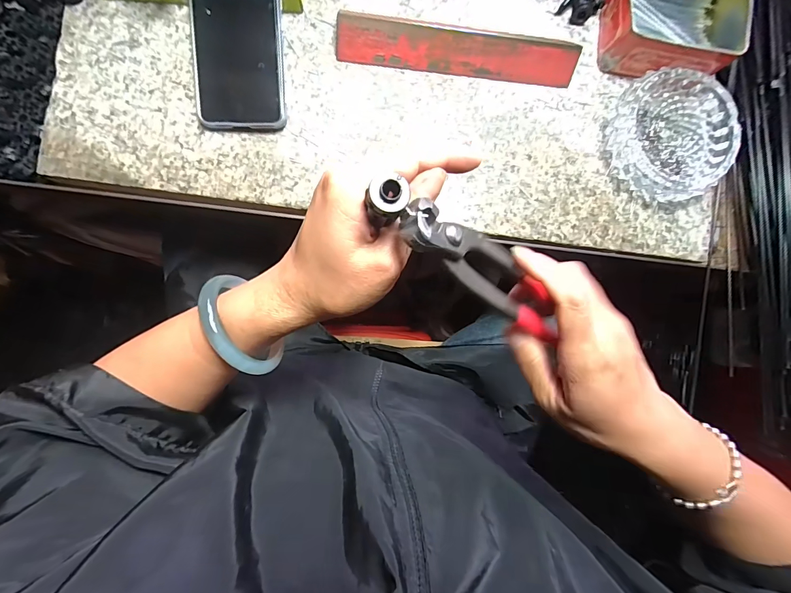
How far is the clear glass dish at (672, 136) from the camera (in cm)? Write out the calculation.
Endpoints: (605, 135), (741, 135)
Physical size ≈ 13.3 cm
Size in the image = 741 − 605 = 136 px
Focal length ≈ 370 px
Distance from the camera = focal length × physical size / size in the image = 370 × 13.3 / 136 = 36.2 cm
